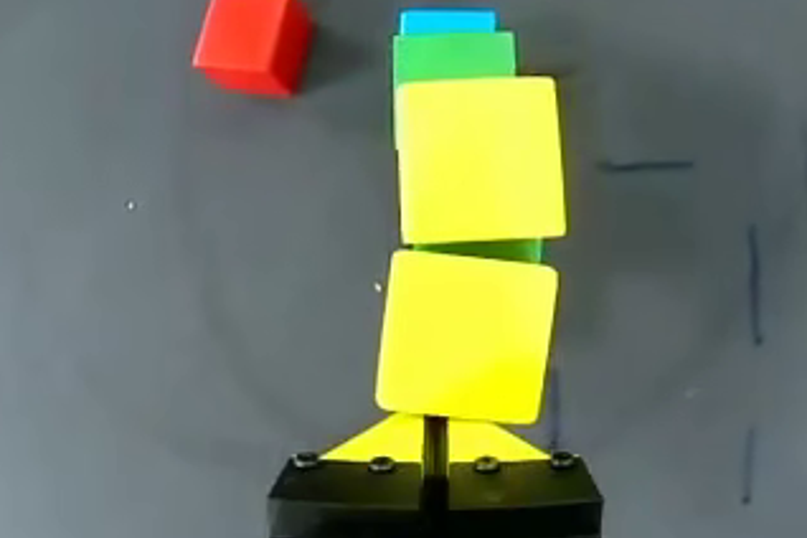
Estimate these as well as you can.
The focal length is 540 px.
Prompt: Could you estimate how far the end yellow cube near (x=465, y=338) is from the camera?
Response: It's about 0.093 meters away.

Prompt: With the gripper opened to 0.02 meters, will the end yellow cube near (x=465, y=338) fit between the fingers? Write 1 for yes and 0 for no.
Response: 0

